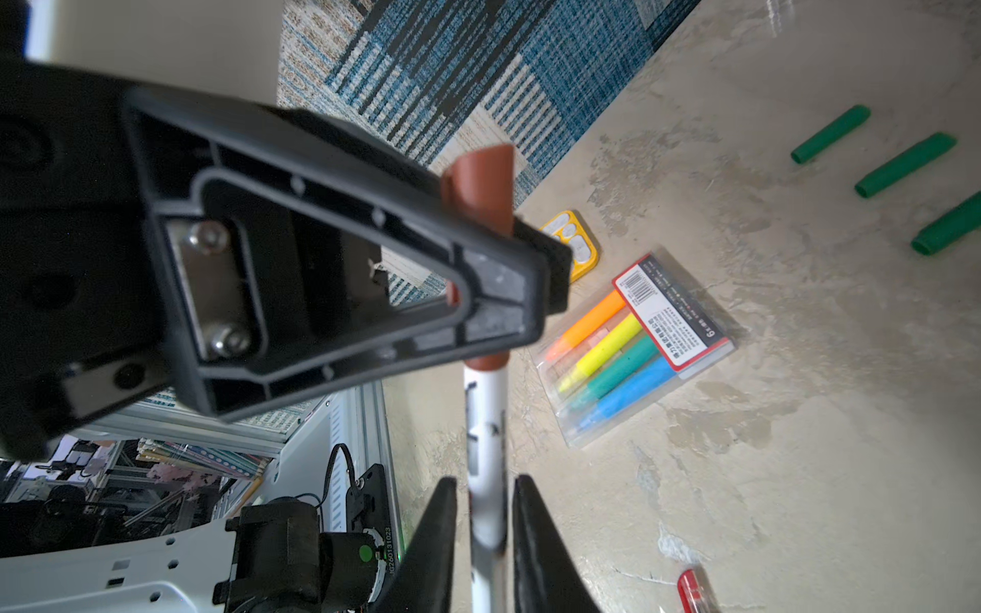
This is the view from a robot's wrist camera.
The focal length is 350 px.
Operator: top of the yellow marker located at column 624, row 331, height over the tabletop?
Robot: 0.016 m
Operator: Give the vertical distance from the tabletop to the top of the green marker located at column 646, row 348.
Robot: 0.017 m
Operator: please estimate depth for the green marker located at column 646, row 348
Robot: 0.262 m
